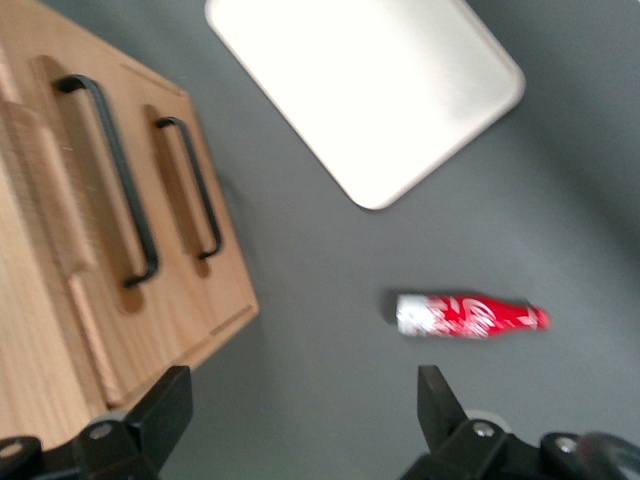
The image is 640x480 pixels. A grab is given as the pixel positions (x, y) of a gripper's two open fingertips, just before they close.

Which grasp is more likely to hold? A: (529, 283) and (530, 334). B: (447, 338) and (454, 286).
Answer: B

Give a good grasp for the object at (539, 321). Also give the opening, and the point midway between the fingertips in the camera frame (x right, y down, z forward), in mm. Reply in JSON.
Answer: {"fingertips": [[467, 337], [469, 289]], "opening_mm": 68, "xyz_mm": [197, 100, 525]}

